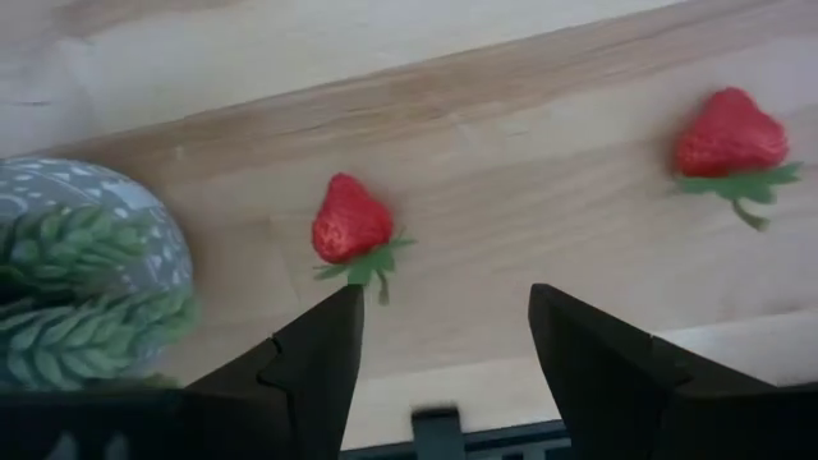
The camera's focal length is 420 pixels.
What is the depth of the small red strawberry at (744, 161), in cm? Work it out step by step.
Actual span ≈ 3.6 cm
Endpoints: (690, 125), (778, 184)
Span in the image = sqrt((778 - 690)^2 + (184 - 125)^2) = 106 px
Depth = focal length * actual span / span in the image = 420 * 3.6 / 106 = 14.3 cm
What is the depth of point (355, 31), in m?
0.152
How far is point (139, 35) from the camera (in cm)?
15.4
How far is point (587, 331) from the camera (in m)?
0.078
